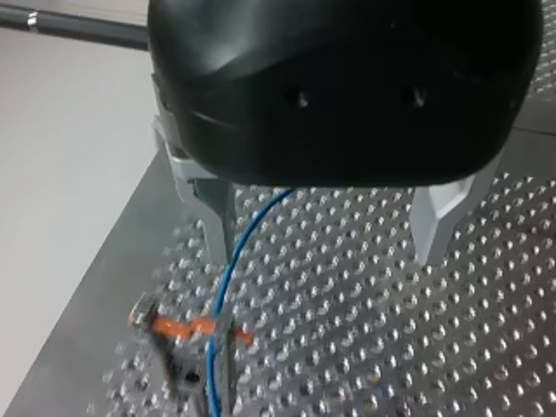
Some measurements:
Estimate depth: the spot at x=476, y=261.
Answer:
40.4 centimeters
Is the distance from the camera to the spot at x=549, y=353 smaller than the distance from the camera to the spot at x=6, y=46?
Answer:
yep
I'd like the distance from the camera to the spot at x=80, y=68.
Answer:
59.5 centimeters
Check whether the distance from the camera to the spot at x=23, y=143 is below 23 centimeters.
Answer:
nope
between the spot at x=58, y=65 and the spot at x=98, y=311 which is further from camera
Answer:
the spot at x=58, y=65
